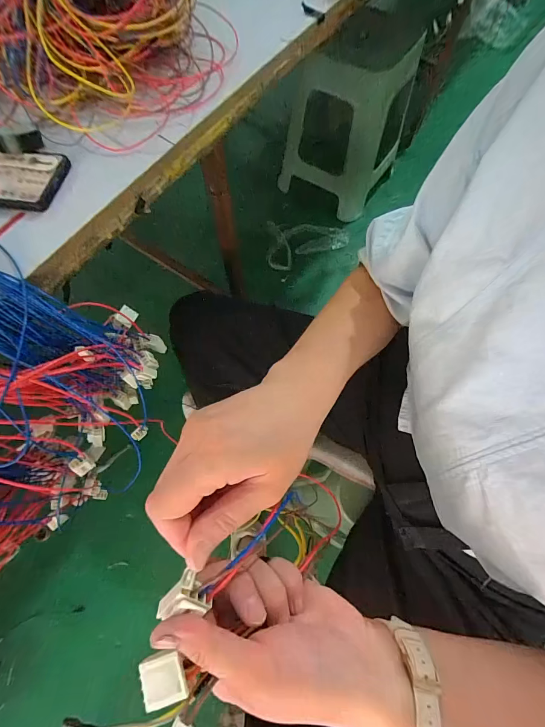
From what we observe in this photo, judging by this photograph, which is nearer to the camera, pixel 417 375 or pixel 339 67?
pixel 417 375

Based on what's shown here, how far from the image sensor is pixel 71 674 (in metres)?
0.779

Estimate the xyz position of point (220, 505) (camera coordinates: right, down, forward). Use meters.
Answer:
(-0.030, 0.080, 0.189)

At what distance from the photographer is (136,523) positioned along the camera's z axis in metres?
0.938

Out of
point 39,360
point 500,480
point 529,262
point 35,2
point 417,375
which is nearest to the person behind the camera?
point 529,262

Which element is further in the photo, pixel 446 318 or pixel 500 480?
pixel 446 318

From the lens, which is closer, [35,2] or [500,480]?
[500,480]

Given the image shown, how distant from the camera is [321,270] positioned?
1258 mm

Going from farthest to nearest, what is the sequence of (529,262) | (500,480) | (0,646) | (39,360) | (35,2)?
1. (0,646)
2. (35,2)
3. (39,360)
4. (500,480)
5. (529,262)

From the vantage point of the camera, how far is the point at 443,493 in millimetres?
279

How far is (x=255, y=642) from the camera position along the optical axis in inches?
6.89

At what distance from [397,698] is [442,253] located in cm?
27.4

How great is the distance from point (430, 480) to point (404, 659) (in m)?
0.129

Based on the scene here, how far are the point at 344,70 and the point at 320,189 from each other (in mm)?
385

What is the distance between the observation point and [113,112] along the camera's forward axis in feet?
1.265

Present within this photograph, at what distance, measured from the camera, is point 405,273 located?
1.039 feet

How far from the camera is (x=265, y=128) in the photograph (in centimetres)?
104.9

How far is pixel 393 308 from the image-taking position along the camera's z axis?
1.116 feet

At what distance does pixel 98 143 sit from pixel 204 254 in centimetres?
74.3

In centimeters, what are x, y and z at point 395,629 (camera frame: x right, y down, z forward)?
(7.6, 16.6, 21.4)

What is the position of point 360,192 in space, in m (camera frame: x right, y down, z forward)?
(0.322, -0.642, 1.291)

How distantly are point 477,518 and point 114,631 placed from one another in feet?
3.217
